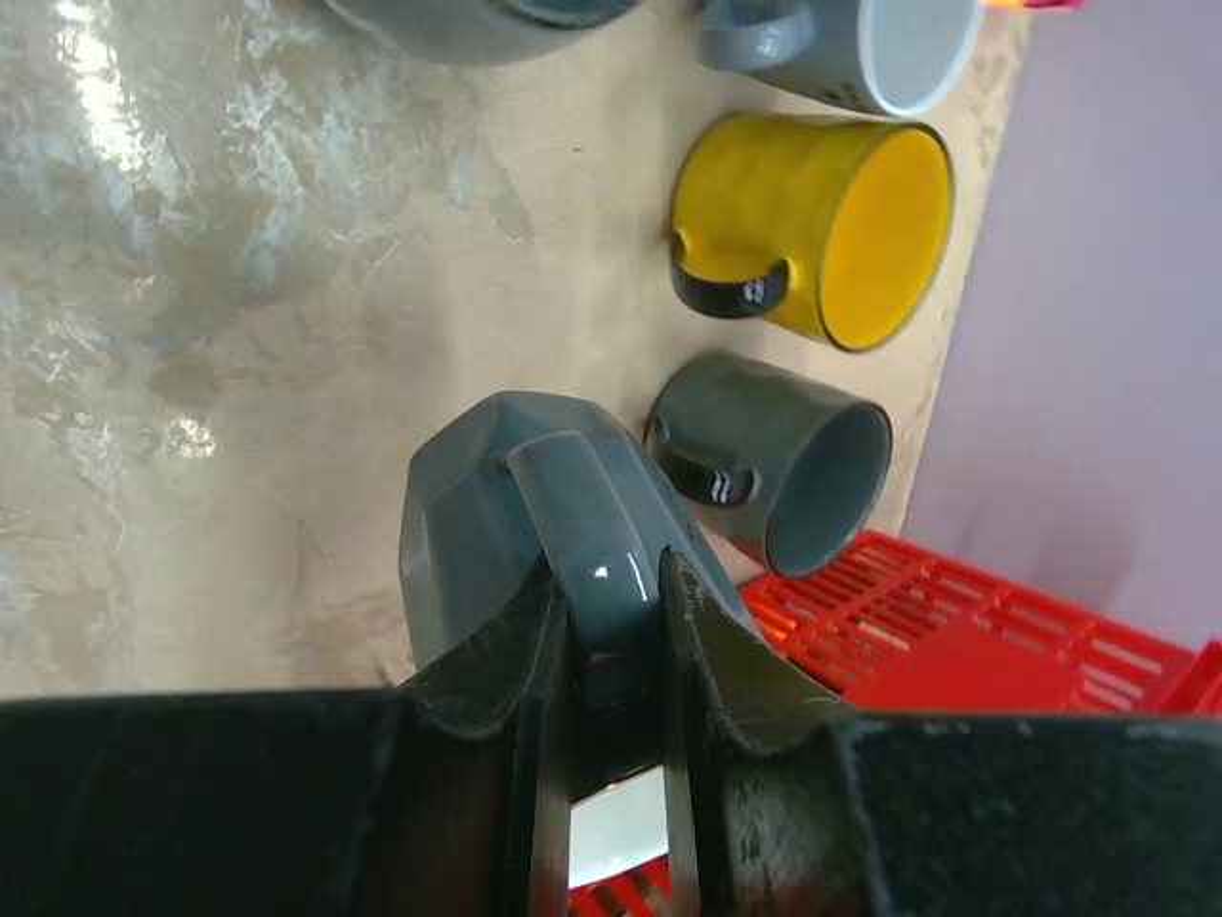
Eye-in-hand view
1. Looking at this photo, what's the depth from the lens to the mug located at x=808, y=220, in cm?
Approximately 26.9 centimeters
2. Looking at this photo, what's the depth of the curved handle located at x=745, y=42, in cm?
Approximately 23.4 centimeters
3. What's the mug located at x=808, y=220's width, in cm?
Approximately 8.1 centimeters
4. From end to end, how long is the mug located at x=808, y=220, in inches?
Approximately 4.6 inches
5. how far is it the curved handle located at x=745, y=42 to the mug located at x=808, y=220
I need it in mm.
Approximately 63 millimeters
